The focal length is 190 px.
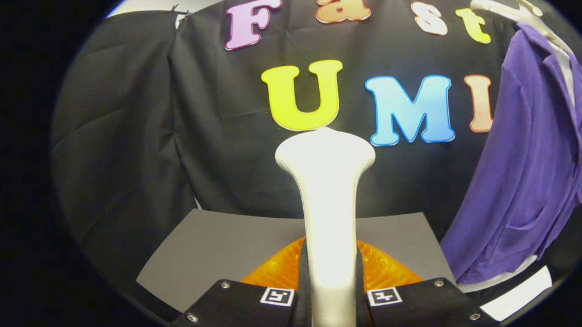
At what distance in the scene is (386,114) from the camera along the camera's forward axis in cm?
64.5

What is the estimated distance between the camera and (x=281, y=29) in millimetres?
607

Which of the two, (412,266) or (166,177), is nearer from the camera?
(412,266)

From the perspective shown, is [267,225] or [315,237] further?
[267,225]

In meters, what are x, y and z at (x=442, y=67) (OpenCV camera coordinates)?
(0.572, -0.446, 0.501)

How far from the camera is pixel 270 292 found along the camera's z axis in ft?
0.233

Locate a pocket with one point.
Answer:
(528, 233)

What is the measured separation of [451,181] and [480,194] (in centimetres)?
61.2

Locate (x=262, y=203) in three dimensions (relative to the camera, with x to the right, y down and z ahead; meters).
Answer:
(-0.133, 0.206, 0.856)

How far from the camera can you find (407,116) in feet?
2.039

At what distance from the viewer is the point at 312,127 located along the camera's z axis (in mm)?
736

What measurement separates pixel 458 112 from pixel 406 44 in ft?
1.274

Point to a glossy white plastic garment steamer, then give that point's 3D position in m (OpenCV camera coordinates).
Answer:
(326,204), at (0.023, 0.032, 0.128)

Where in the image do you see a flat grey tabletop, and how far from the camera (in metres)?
(213, 245), 0.335 metres

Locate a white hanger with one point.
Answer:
(515, 15)

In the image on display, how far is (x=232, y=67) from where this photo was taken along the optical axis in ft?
2.221

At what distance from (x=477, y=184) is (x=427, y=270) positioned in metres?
0.175

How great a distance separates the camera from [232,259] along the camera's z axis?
0.298 metres

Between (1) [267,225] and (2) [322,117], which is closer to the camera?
(1) [267,225]

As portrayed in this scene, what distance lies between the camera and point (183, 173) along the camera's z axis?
2.604 ft

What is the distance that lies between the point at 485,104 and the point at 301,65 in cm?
82.6
